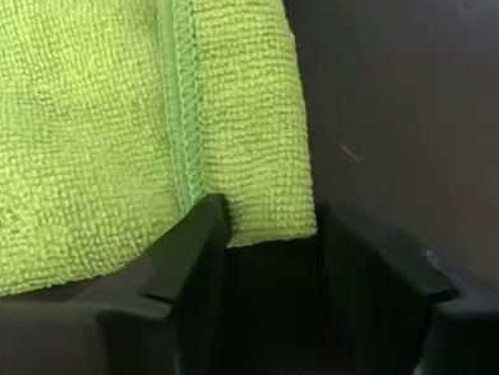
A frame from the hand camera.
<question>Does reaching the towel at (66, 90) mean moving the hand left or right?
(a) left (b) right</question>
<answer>a</answer>
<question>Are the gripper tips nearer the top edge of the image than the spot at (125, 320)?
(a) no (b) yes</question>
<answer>b</answer>
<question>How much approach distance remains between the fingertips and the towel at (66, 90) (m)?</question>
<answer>0.021 m</answer>
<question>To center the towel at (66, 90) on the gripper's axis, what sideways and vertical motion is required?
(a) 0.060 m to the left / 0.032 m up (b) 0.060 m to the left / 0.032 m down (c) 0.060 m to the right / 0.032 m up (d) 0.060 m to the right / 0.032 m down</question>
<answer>a</answer>
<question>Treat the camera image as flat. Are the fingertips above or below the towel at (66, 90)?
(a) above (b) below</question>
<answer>b</answer>
